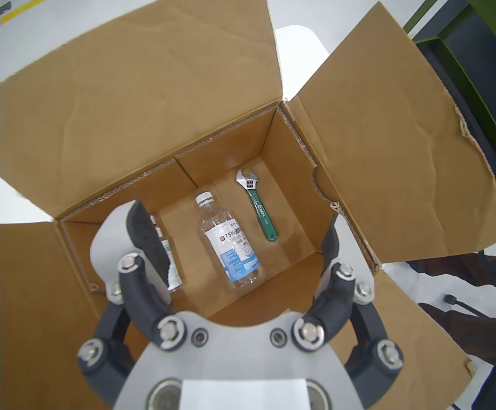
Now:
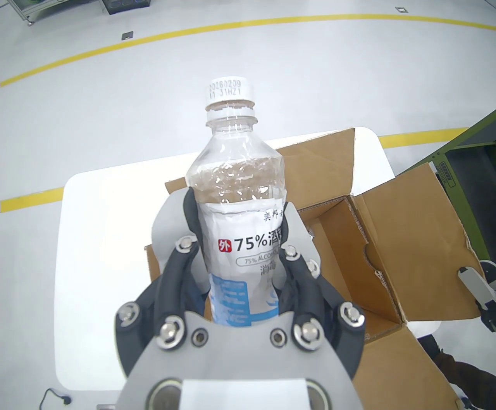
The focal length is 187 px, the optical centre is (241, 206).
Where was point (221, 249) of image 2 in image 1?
moved
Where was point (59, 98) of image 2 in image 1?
out of view
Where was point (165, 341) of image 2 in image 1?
on the gripper
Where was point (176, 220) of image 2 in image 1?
moved
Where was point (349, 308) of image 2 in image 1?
on the gripper
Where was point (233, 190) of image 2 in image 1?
moved
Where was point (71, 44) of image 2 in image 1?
out of view
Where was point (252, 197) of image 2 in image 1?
moved
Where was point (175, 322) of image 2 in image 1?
on the gripper
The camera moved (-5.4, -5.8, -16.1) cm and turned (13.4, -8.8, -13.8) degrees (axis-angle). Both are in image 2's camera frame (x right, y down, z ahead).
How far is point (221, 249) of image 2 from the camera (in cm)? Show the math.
Same point in image 1: it moved, so can't triangulate
Depth ≈ 10.9 cm
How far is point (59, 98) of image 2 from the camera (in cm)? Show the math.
Same point in image 1: out of view, so can't triangulate
Depth ≈ 134.2 cm
